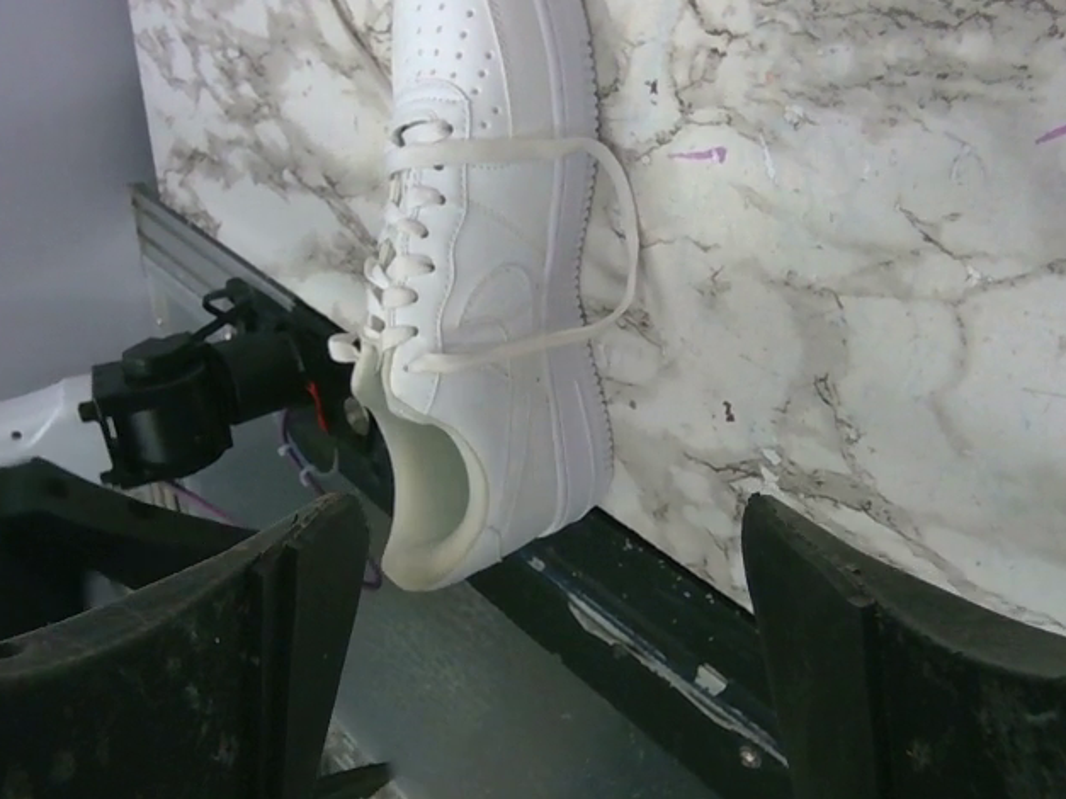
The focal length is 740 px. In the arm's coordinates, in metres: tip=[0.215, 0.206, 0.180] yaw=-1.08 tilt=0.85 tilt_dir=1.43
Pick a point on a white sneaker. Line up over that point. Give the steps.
White sneaker: pixel (507, 289)
Going straight down, the gripper lands at: (883, 322)
Error right in the picture ≈ -0.129 m
Error up in the picture ≈ 0.002 m
Picture right, in the arm's axes = (cos(yaw), sin(yaw)) = (cos(-1.08), sin(-1.08)) = (0.471, -0.882)
Picture up, in the arm's axes = (-sin(yaw), cos(yaw)) = (0.882, 0.471)
Move = error right × picture right + error up × picture up = -0.129 × (0.471, -0.882) + 0.002 × (0.882, 0.471) = (-0.059, 0.115) m
New position = tip + move = (0.215, 0.206) + (-0.059, 0.115) = (0.156, 0.321) m
Length of the move = √((-0.059)² + 0.115²) = 0.129 m
Lined up to begin with (within 0.02 m)? 0.129 ≥ 0.02, so no
